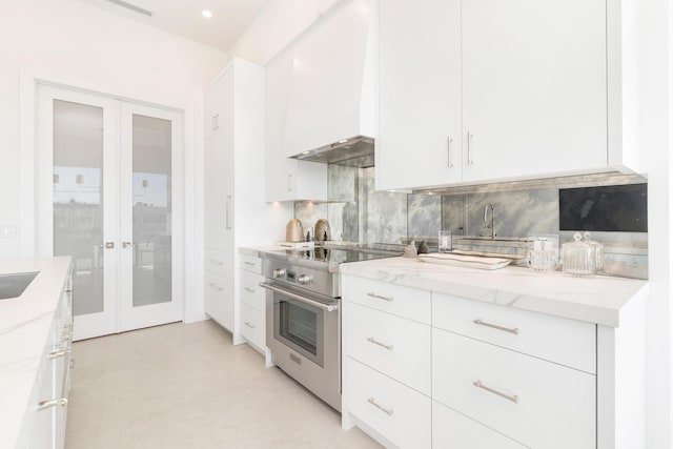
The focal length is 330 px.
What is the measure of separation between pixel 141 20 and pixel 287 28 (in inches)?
67.6

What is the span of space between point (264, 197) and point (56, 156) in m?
1.94

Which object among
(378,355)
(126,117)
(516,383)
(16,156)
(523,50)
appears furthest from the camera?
(126,117)

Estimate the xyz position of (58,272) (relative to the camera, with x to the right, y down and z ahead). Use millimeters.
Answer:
(-1391, 242, 1663)

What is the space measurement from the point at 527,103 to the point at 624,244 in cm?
72

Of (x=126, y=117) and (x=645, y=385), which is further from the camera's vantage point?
(x=126, y=117)

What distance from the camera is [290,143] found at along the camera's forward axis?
258 cm

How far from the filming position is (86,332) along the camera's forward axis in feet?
10.6

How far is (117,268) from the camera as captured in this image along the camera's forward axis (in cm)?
338

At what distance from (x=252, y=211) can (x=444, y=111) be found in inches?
79.5

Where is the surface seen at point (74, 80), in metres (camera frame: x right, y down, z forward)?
(-2.41, -1.32, 3.05)

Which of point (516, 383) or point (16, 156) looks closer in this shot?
point (516, 383)

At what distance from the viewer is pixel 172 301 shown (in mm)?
3682

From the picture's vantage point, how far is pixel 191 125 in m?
3.68

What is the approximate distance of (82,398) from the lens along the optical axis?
2.13 meters

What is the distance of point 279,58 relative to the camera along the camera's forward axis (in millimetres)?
2953

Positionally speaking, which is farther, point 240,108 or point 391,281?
point 240,108

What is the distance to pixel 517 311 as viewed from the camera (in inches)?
43.1

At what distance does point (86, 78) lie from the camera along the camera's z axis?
10.2 ft

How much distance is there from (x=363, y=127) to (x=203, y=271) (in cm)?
267

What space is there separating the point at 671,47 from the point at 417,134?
1.00 metres

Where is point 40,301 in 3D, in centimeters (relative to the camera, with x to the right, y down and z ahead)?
(-96, 25, 107)

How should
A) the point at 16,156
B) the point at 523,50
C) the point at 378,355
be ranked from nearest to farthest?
the point at 523,50, the point at 378,355, the point at 16,156
